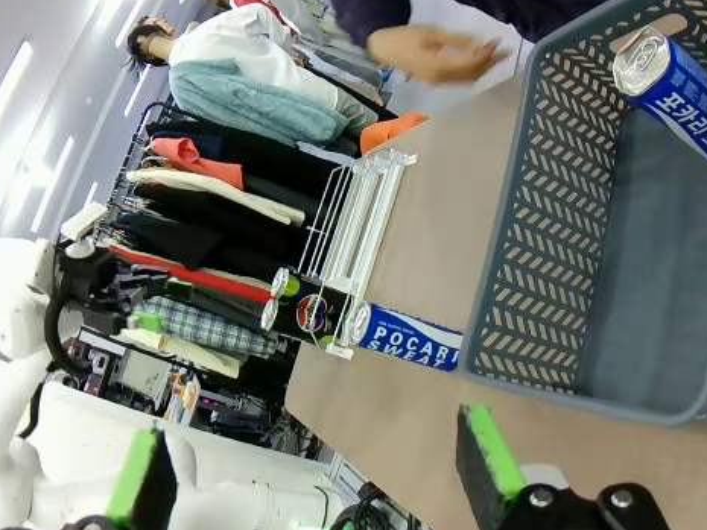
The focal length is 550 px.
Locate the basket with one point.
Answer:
[554, 242]

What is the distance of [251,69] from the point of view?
1.613 meters

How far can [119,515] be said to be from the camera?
0.094 meters

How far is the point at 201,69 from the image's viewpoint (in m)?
1.582

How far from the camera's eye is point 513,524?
94 mm

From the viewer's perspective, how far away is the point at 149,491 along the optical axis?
108 millimetres
